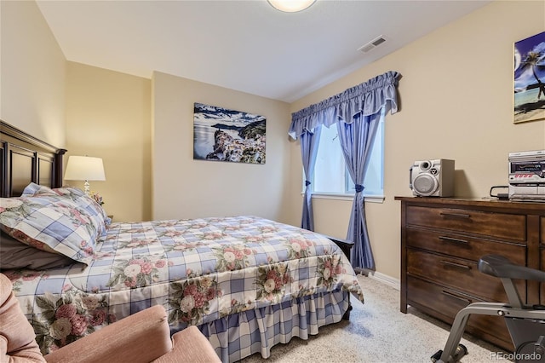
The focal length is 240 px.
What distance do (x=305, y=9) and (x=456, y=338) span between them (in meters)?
2.58

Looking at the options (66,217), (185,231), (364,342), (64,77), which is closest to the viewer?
(66,217)

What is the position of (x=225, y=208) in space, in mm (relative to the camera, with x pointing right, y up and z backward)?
(-730, -414, -3666)

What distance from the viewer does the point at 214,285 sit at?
133 cm

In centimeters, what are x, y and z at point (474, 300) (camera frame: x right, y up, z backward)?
(134, -79, -158)

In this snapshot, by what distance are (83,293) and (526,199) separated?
2.46 meters

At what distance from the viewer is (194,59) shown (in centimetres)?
284

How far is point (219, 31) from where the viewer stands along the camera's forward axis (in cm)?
233

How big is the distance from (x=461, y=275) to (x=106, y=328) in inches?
82.7

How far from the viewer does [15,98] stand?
1678 millimetres

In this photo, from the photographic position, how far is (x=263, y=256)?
1.52 metres

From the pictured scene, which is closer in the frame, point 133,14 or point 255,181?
point 133,14

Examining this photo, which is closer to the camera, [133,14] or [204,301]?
[204,301]

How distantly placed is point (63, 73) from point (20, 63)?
4.35 ft

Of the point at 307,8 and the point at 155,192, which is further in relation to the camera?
the point at 155,192

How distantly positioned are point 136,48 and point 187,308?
276 centimetres

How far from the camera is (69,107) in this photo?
117 inches

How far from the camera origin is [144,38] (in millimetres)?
2465

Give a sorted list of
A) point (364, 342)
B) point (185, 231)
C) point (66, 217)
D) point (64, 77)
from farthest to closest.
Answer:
point (64, 77), point (185, 231), point (364, 342), point (66, 217)

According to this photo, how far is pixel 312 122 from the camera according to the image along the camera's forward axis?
369 cm

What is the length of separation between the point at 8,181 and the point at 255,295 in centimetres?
168

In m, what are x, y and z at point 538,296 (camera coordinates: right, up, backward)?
(1.50, -0.65, -1.34)

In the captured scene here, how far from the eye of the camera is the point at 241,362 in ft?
4.81
